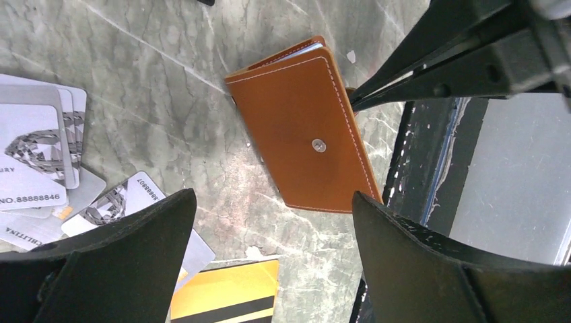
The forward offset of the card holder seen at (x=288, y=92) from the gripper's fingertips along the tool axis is 4.9 centimeters.
